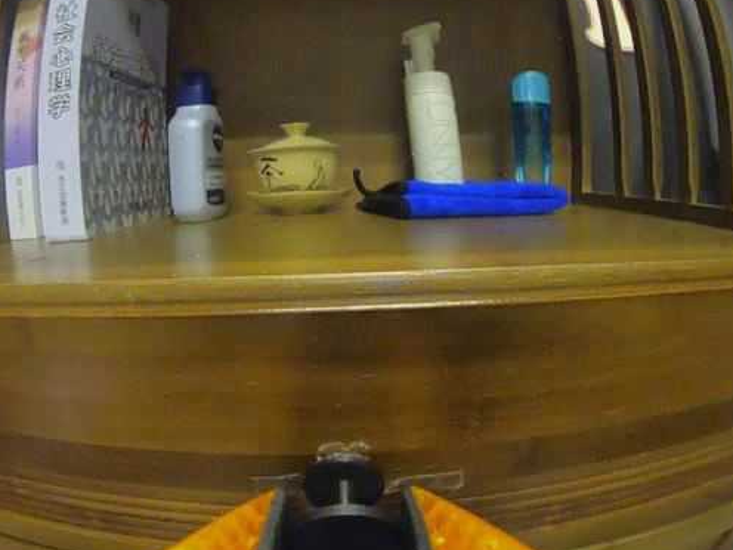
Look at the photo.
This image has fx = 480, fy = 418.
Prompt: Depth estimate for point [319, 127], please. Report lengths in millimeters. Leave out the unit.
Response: 477

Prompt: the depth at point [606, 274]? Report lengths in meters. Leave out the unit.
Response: 0.160

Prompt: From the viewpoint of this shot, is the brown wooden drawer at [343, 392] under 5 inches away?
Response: no

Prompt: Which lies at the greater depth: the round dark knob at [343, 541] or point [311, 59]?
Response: point [311, 59]

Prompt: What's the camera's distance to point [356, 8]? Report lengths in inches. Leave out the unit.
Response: 17.7

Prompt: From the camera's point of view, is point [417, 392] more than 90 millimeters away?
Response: yes

